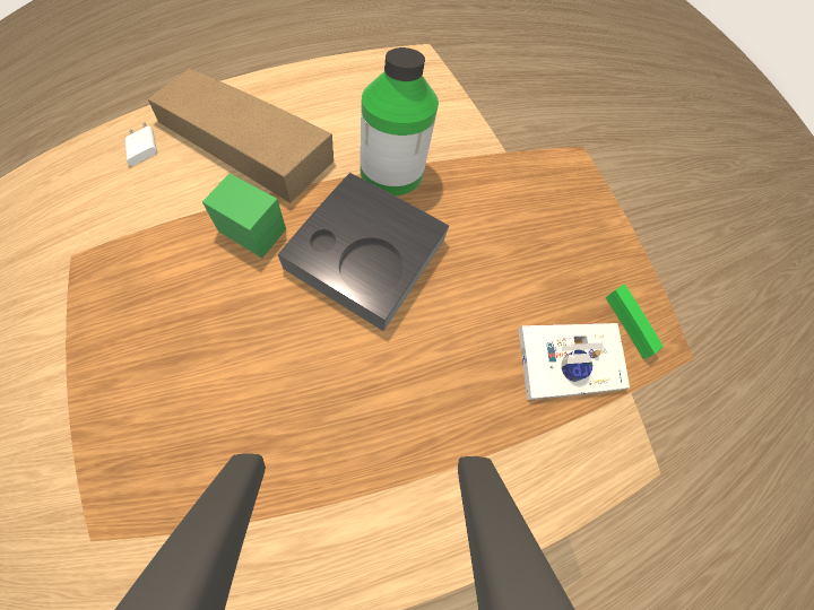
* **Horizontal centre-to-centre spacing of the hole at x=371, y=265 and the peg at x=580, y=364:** 7.5 inches
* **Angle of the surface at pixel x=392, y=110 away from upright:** 35 deg
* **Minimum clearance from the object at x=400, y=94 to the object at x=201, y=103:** 1.1 inches
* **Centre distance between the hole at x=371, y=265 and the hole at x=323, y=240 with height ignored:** 1.8 inches
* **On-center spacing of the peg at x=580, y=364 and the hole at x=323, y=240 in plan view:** 9.3 inches
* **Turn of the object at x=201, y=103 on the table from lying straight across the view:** 34 deg
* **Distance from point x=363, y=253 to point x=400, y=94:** 5.2 inches
